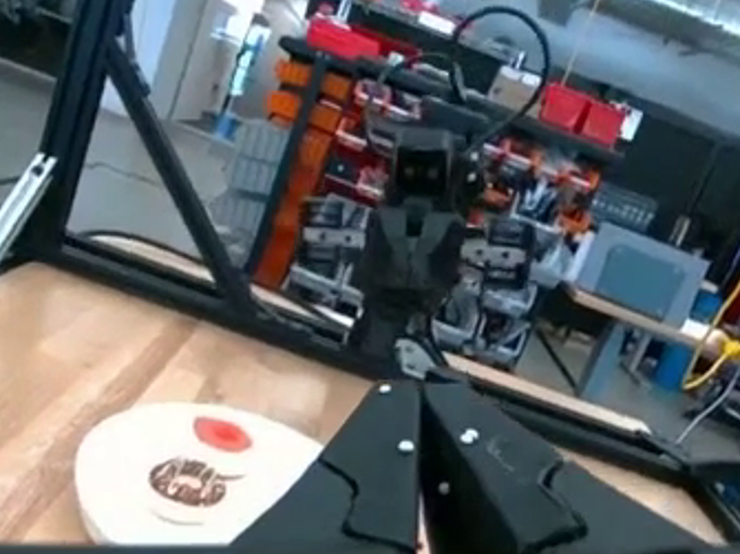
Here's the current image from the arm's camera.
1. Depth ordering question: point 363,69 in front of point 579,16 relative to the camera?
yes
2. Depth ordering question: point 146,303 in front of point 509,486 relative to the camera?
no
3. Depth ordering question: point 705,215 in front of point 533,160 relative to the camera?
no
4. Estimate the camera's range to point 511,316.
7.4ft
